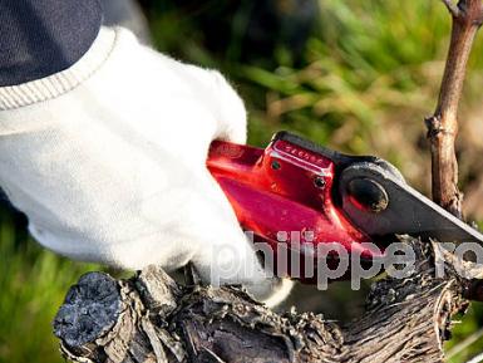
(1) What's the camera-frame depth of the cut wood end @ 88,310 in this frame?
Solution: Depth: 23.3 inches.
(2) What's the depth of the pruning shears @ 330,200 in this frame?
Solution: Depth: 24.5 inches.
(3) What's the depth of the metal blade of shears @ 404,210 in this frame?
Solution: Depth: 24.2 inches.
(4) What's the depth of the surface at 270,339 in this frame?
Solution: Depth: 23.5 inches.
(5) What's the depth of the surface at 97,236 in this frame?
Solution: Depth: 24.9 inches.
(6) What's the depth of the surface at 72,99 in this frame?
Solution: Depth: 23.5 inches.
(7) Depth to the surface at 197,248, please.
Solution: Roughly 25.6 inches from the viewpoint.
